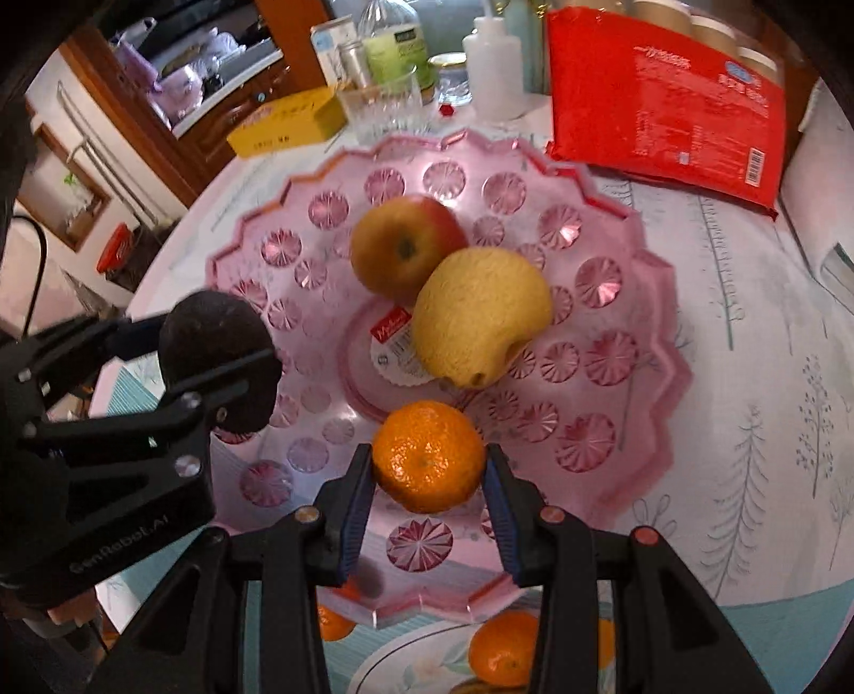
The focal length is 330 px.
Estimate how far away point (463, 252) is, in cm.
14.3
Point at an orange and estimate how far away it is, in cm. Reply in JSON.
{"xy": [428, 457], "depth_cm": 10.5}
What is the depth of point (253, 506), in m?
0.131
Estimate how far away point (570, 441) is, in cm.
13.3
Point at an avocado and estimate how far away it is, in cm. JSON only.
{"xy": [219, 355], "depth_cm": 10.9}
